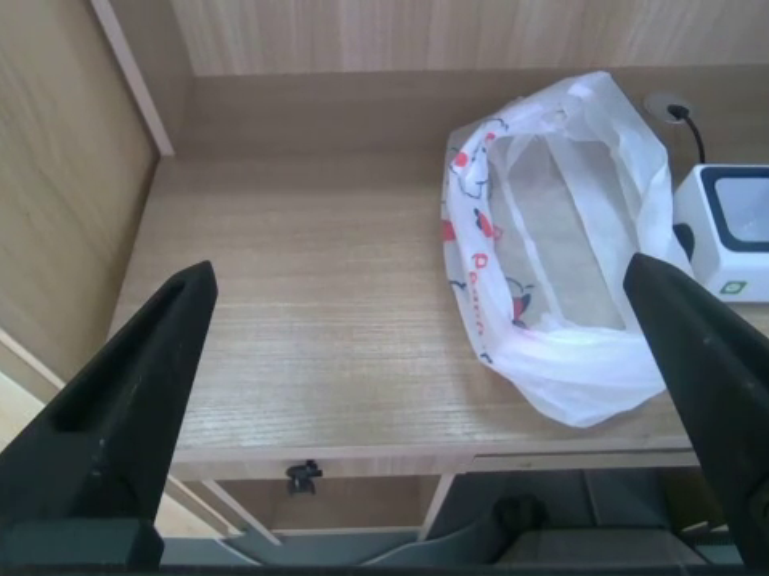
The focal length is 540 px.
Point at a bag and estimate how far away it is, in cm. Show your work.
Position in the image: (554, 241)
Edges: (446, 275), (674, 234)
Apparent size = √((674 − 446)² + (275 − 234)²) = 232 px
Physical size ≈ 20.3 cm
Distance from the camera = focal length × physical size / apparent size = 540 × 20.3 / 232 = 47.2 cm
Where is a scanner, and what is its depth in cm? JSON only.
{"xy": [755, 233], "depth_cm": 45.2}
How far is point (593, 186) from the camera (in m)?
0.55
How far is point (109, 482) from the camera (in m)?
0.08
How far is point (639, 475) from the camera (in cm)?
109.3
